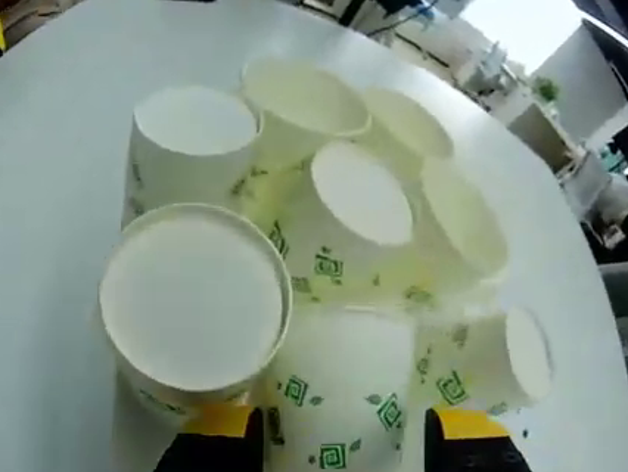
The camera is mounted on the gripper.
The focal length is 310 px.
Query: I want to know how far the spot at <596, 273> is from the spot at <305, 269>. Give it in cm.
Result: 84 cm.
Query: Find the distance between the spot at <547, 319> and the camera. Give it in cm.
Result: 30 cm.
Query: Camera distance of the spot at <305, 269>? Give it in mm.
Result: 127 mm.
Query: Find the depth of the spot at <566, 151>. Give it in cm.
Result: 271 cm.
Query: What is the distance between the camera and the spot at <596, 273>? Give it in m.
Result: 0.55 m.
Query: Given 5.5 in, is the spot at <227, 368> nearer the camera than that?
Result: Yes.
